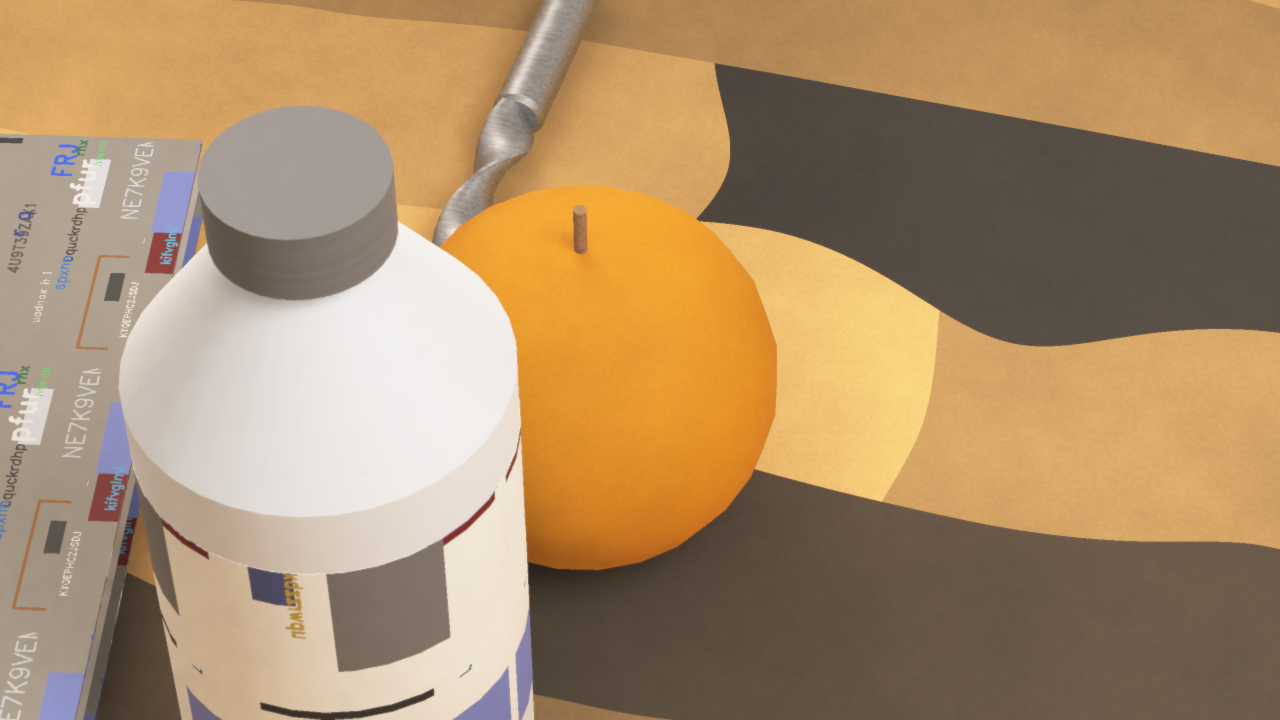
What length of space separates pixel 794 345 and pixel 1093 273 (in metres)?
0.069

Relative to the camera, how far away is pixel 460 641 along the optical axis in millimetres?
501

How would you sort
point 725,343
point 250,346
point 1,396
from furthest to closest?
point 1,396 > point 725,343 > point 250,346

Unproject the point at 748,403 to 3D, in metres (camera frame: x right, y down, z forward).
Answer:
(0.020, 0.008, 0.552)

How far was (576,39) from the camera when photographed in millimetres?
680

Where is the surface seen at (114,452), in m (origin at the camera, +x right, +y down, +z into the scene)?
(-0.104, 0.018, 0.586)

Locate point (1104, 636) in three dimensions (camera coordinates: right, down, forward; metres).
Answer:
(0.090, 0.053, 0.572)

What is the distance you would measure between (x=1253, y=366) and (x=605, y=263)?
156 mm

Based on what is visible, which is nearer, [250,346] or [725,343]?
[250,346]

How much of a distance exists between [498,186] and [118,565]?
0.428ft

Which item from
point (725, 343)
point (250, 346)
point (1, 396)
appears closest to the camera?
point (250, 346)

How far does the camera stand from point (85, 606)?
0.559 m

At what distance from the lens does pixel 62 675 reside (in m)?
0.548

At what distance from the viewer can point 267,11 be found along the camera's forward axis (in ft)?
2.295

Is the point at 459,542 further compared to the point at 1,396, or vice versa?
the point at 1,396

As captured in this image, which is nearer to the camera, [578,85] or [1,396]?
[1,396]

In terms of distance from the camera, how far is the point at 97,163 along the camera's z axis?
64.3 centimetres

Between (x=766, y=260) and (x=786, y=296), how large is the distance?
0.012 metres

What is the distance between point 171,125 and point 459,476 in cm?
22.6

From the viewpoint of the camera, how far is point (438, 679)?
1.652ft

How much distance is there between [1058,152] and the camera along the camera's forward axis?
66.6cm

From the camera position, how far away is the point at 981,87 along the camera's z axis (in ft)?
2.233

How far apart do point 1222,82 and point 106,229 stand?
0.256m
